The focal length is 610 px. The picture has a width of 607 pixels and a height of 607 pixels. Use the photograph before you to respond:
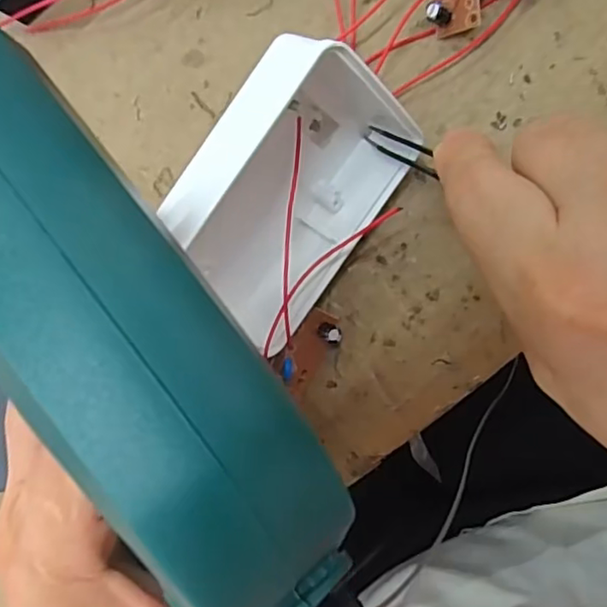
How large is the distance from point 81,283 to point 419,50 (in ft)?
0.569

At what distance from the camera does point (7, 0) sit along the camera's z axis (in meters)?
0.213

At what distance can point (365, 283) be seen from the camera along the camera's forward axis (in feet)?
0.696

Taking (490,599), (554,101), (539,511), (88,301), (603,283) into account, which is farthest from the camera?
(539,511)

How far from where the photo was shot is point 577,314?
0.113m

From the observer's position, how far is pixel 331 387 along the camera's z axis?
8.52 inches

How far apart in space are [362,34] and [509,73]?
2.07 inches

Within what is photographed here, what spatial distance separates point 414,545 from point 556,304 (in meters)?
0.301

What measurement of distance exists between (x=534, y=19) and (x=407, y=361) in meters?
0.125

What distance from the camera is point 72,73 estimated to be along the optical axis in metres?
0.224

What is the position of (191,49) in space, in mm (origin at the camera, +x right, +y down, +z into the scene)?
(-39, -91, 217)

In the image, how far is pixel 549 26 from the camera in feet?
0.641

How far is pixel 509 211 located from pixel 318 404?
11.0cm

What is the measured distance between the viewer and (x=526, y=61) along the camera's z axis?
0.198 metres

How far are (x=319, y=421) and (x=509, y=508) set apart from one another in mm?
207

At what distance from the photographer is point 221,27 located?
8.44 inches

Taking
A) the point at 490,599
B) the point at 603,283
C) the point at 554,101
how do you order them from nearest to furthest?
the point at 603,283 < the point at 554,101 < the point at 490,599

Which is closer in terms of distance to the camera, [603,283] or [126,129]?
[603,283]

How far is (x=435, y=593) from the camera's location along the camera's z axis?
30.9cm

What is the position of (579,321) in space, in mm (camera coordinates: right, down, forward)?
(53, 4, 113)

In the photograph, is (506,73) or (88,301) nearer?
(88,301)

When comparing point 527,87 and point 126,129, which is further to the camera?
point 126,129

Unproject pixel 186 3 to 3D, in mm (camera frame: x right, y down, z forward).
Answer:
(-41, -107, 216)
